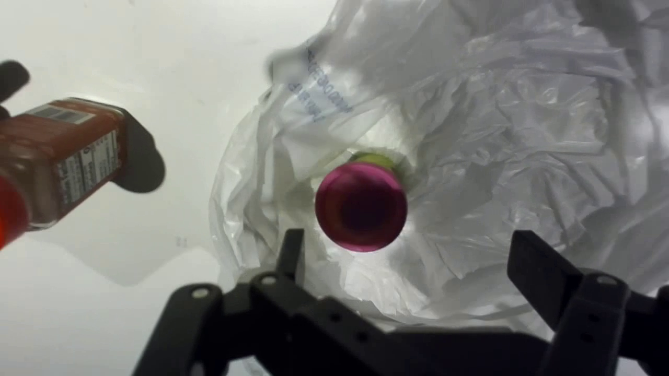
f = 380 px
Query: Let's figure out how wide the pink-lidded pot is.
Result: It measures about 5.0 centimeters.
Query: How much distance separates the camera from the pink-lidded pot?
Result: 20.8 centimeters, roughly.
